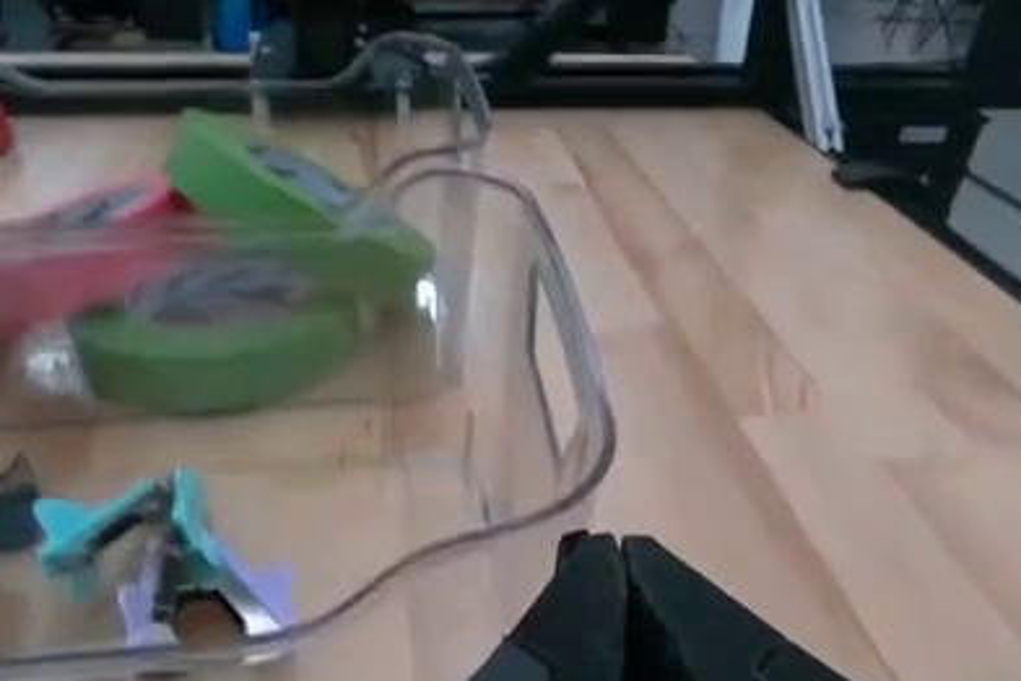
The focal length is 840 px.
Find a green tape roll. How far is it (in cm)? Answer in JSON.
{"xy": [242, 178], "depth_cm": 33.1}
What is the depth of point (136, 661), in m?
0.223
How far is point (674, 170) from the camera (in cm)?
57.9
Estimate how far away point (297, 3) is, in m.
0.616
